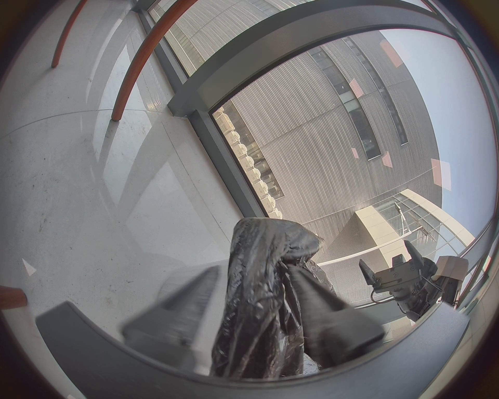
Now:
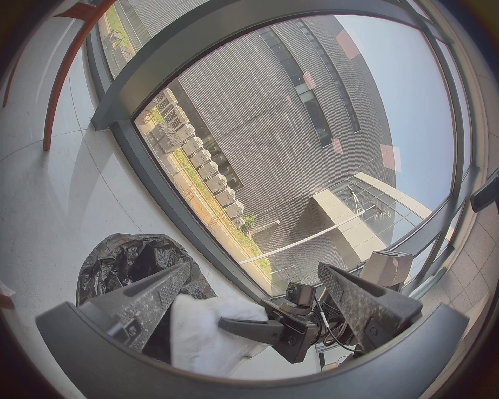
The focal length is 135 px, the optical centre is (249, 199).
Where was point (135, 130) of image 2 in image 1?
[213, 122]
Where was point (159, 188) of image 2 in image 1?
[239, 185]
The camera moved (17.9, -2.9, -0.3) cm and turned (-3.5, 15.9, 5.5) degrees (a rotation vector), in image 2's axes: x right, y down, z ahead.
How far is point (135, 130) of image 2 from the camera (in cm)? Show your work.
Match in image 1: (213, 122)
Lens distortion: too large to triangulate
Depth by eye ≈ 42.9 cm
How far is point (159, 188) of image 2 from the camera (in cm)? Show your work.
Match in image 1: (239, 185)
Lens distortion: too large to triangulate
Depth by eye ≈ 47.4 cm
